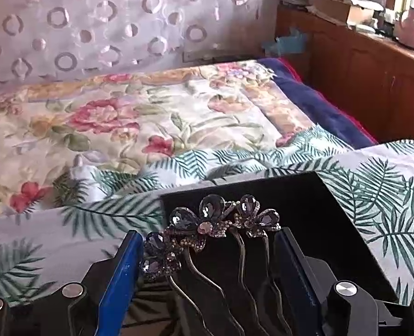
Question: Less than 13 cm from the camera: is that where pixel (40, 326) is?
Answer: Yes

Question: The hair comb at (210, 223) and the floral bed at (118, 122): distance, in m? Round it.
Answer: 0.86

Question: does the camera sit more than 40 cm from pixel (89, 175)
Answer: Yes

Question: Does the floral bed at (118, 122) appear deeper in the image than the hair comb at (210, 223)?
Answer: Yes

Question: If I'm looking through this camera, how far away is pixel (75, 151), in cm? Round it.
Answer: 78

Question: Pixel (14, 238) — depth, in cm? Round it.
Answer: 22

